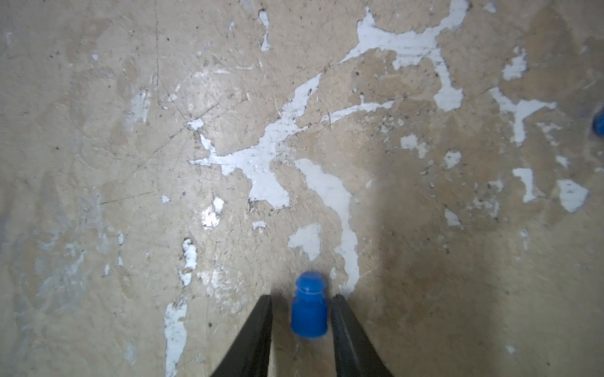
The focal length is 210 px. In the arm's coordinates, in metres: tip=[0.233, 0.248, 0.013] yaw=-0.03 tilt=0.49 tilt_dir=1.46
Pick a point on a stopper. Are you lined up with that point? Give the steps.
Stopper: at (309, 310)
Where the gripper would land: (302, 308)
Gap right in the picture ≈ 0.003 m
Gap up in the picture ≈ 0.004 m
Picture right, in the arm's axes = (cos(yaw), sin(yaw)) = (cos(-0.03), sin(-0.03)) = (1.000, -0.030)
Picture up, in the arm's axes = (-sin(yaw), cos(yaw)) = (0.030, 1.000)
Move = gap right * picture right + gap up * picture up = 0.003 * (1.000, -0.030) + 0.004 * (0.030, 1.000) = (0.003, 0.004) m
New position = tip + move = (0.233, 0.248) + (0.003, 0.004) = (0.236, 0.252) m
Length of the move = sqrt(0.003^2 + 0.004^2) = 0.005 m
Lined up (within 0.02 m)? 0.005 < 0.02, so yes
